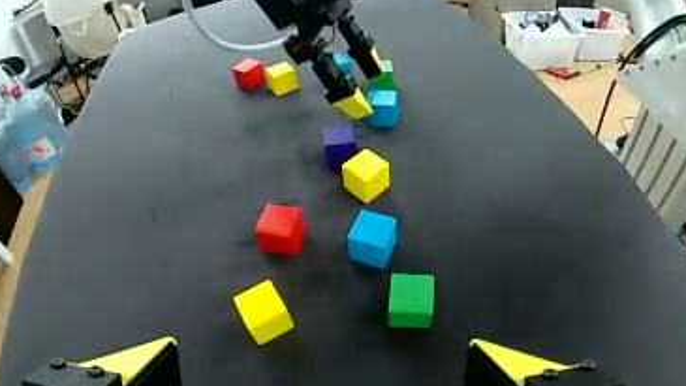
The red cube at column 284, row 225 less wide than 0.8 inches? Yes or no?
No.
distance from camera to the purple cube at column 337, row 136 (inches)?
15.0
The blue cube at column 374, row 230 less wide than 1 inch? Yes or no?
No.
Which is closer to the camera if you compare the yellow cube at column 267, row 319 and the red cube at column 284, row 225?
yellow cube
In the actual world, the green cube at column 412, row 290 is how far from the red cube at column 284, row 225 (inches)?
4.5
Distance, the purple cube at column 337, row 136 to the yellow cube at column 267, row 319 (inches)?
7.6
